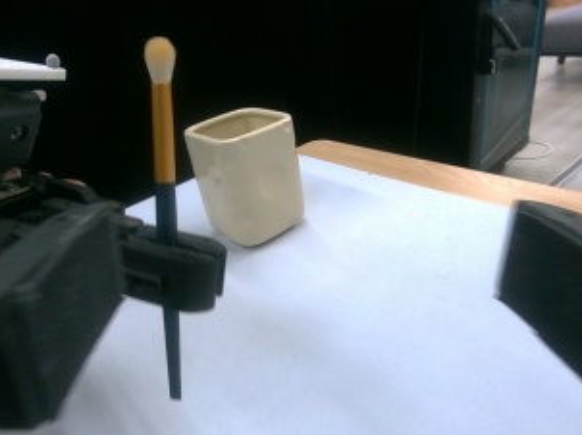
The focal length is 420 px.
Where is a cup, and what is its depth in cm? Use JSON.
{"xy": [239, 143], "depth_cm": 33.7}
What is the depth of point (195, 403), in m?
0.26
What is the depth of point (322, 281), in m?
0.34
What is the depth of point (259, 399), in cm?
25.0
